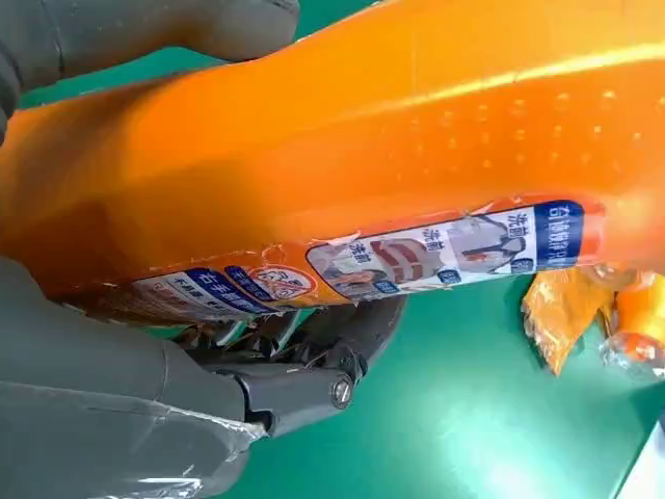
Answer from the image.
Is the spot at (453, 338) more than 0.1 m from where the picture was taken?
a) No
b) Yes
b) Yes
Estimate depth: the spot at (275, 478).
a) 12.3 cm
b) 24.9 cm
b) 24.9 cm
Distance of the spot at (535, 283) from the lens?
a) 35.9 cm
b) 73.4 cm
a) 35.9 cm
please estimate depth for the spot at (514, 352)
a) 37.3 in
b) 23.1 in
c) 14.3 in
c) 14.3 in
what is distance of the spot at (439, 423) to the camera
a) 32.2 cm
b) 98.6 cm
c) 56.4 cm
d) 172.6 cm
a) 32.2 cm
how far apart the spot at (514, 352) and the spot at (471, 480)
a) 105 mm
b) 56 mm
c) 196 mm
a) 105 mm
